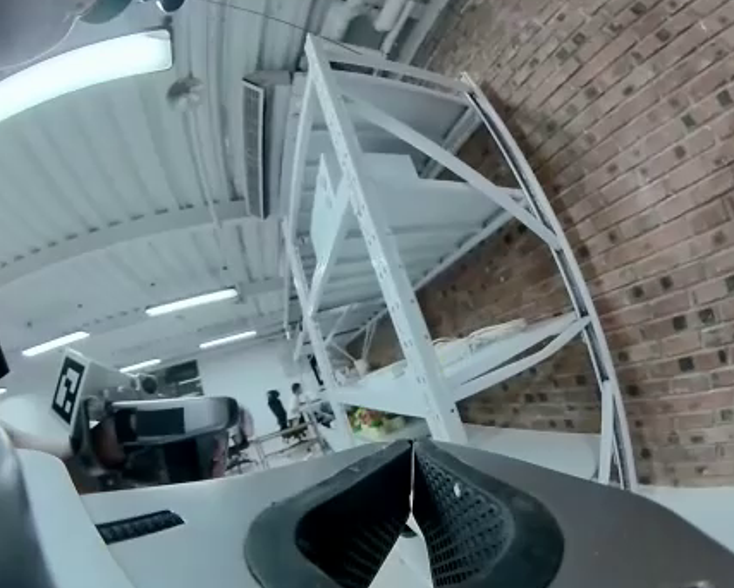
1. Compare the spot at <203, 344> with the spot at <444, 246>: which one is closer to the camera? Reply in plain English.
Checking the spot at <203, 344> against the spot at <444, 246>, the one with less depth is the spot at <444, 246>.
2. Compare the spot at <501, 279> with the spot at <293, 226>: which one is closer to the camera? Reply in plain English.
Checking the spot at <501, 279> against the spot at <293, 226>, the one with less depth is the spot at <501, 279>.
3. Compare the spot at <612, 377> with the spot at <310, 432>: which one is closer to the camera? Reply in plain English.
Checking the spot at <612, 377> against the spot at <310, 432>, the one with less depth is the spot at <612, 377>.
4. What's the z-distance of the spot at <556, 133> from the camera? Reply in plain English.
The depth of the spot at <556, 133> is 64.3 centimetres.
